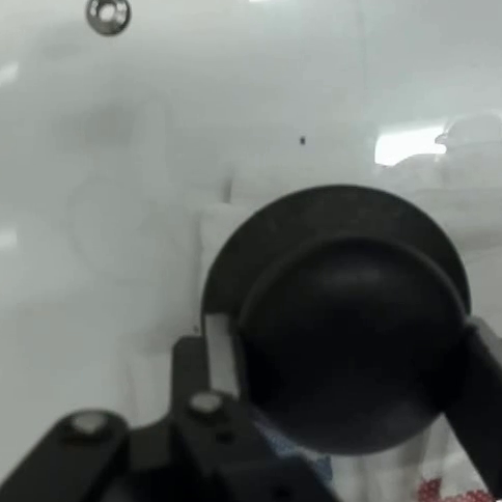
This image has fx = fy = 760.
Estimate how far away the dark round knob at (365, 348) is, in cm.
15.5
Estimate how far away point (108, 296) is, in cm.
23.1
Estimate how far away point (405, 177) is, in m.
0.229
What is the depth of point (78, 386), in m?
0.239
